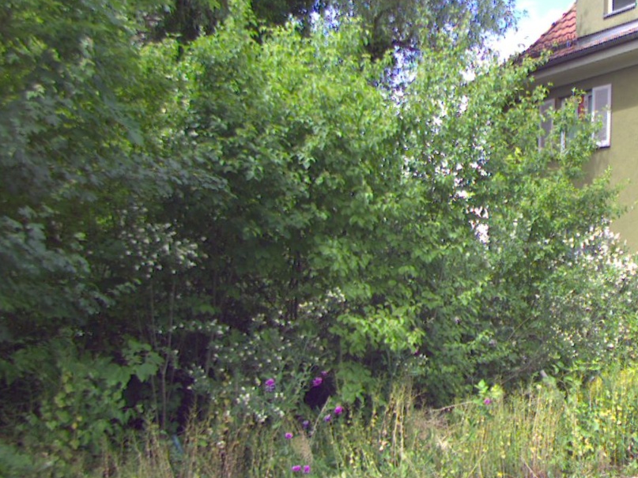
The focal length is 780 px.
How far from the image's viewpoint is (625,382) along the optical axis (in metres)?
7.25

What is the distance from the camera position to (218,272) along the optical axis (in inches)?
285

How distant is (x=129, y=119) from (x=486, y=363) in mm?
4174

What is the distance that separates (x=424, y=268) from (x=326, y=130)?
173 cm

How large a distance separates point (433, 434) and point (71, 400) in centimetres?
323

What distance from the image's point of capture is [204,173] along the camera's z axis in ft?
19.0

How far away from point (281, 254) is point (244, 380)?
1.12 metres

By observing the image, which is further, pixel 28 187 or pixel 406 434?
pixel 406 434

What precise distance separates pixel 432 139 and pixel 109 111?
266 centimetres

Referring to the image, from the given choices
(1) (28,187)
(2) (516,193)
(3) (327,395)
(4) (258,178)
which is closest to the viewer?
(1) (28,187)

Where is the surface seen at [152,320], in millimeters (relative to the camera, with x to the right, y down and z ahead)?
(-1315, 645, 6548)

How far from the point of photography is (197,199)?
632 centimetres

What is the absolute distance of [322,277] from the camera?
7.19 metres

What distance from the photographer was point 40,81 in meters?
3.86

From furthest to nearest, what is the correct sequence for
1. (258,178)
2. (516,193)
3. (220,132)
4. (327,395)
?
(516,193) > (327,395) > (220,132) > (258,178)

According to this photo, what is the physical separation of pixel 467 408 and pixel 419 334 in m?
1.00

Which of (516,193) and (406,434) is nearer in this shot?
(406,434)

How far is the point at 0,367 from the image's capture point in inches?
205

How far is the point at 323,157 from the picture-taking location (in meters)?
6.34

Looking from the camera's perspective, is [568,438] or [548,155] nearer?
[568,438]

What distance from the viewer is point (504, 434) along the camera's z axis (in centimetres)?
636

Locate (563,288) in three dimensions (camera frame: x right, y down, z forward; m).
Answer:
(2.66, 0.51, 8.27)

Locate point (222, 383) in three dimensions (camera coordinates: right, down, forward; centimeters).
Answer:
(-74, 109, 618)
